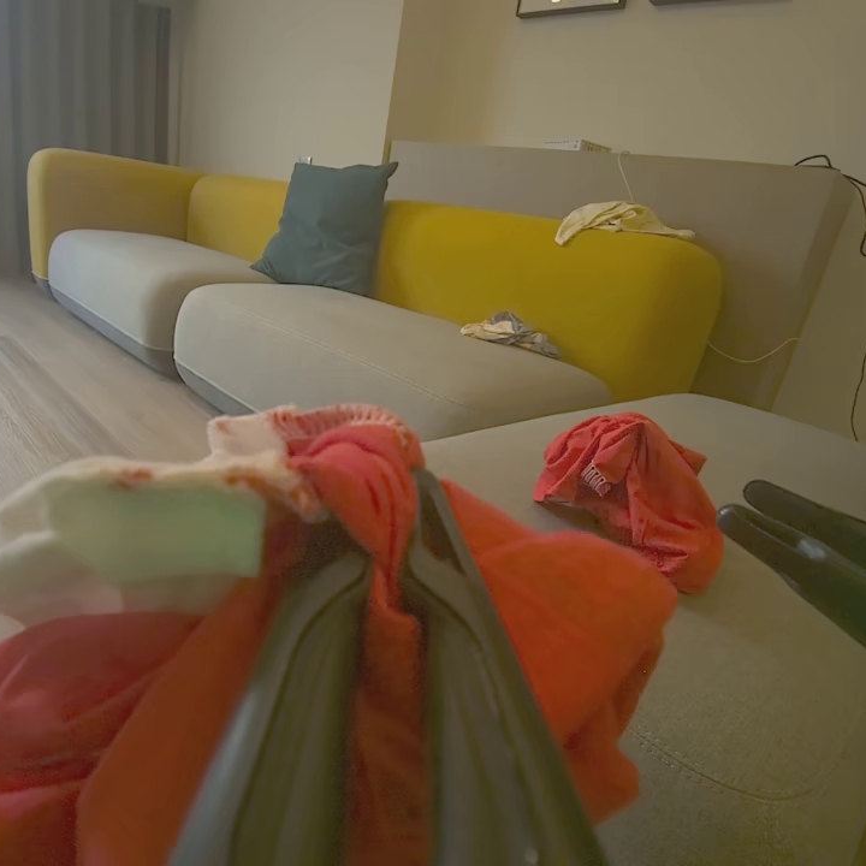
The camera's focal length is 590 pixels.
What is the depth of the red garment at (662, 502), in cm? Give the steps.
True size ≈ 16.6 cm
Edges: (557, 437), (722, 540)
Apparent size = sqrt((722 - 557)^2 + (540 - 437)^2) = 195 px
Depth = focal length * true size / apparent size = 590 * 16.6 / 195 = 50.2 cm
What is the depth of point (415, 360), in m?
1.15
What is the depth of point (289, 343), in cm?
132.8
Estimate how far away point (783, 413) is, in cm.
158.2
